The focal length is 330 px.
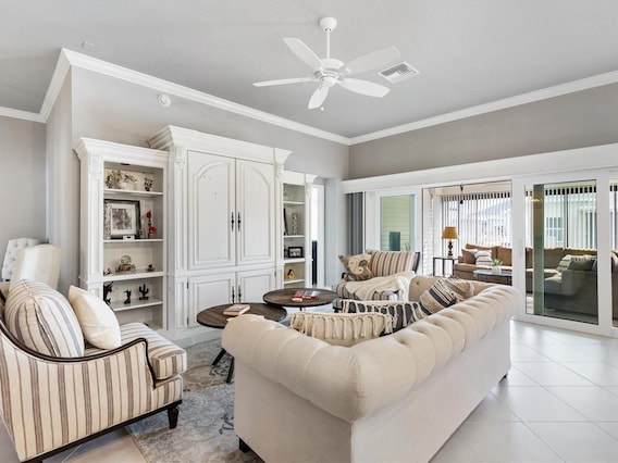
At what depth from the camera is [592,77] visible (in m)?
3.77

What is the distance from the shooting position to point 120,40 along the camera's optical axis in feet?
10.1

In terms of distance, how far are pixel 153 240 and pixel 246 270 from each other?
3.62 ft

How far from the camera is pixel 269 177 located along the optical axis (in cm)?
436

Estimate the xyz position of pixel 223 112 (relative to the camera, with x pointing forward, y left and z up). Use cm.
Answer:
(452, 116, 162)

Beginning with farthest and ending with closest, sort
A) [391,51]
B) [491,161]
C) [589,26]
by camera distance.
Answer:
[491,161], [589,26], [391,51]

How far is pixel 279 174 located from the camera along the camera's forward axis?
4.45 m

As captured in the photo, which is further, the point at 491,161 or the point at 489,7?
the point at 491,161

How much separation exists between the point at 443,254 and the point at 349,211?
3.45 meters

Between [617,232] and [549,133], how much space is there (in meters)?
1.40

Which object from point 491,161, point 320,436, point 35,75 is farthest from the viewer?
point 491,161

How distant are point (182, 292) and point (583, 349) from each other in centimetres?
427

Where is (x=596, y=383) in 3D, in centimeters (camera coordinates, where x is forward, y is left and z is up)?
(267, -235, -124)

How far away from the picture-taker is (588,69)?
359 centimetres

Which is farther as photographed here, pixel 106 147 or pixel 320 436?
pixel 106 147

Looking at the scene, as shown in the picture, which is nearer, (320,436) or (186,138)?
(320,436)

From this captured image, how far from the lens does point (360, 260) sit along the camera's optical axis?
16.0ft

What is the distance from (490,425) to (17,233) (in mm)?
6025

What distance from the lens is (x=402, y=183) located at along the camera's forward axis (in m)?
5.50

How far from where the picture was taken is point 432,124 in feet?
17.2

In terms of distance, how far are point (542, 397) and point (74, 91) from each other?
4960mm

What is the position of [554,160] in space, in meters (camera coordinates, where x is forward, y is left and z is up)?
(4.01, -3.01, 0.87)

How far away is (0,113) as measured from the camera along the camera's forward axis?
4609 mm
